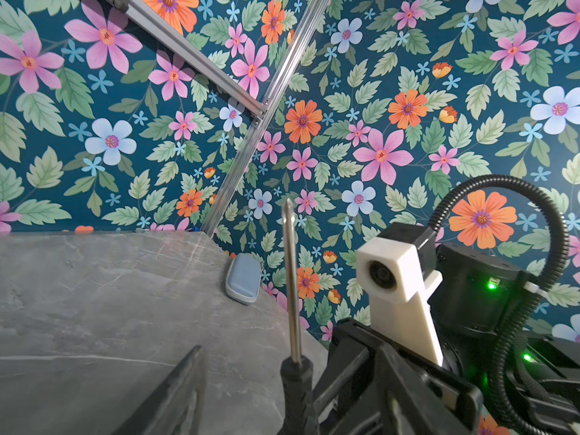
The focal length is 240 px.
<question>Work out how far pixel 189,326 is from the camera's viewpoint. A rough figure will do.</question>
<answer>About 17 in</answer>
<question>Is it more than 40 in from the camera to pixel 258,322? Reply YES or NO.</question>
<answer>NO</answer>
<question>How much is the distance from pixel 245,364 to pixel 390,389? A rough figure will do.</question>
<answer>About 17 in</answer>
<question>between pixel 203,313 and pixel 15,87 which is further from camera</question>
<answer>Pixel 203,313</answer>
